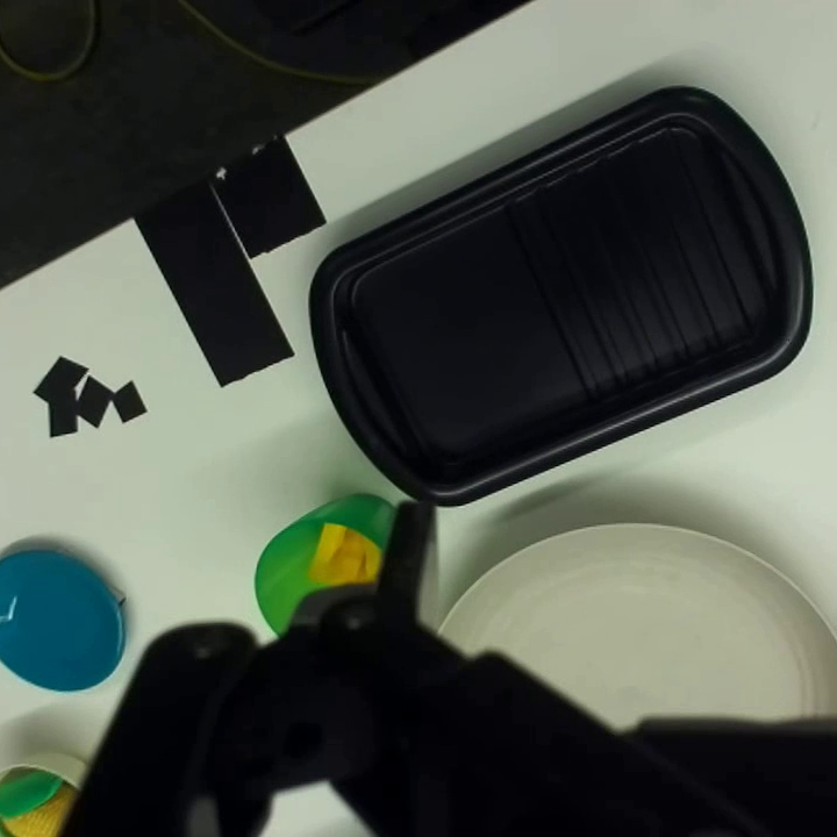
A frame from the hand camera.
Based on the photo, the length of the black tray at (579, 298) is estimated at 0.25 metres.
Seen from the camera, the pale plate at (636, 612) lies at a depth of 0.50 metres.
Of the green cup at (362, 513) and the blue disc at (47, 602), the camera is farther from the blue disc.
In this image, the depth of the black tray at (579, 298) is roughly 0.46 metres.
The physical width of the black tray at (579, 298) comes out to 0.15 metres.
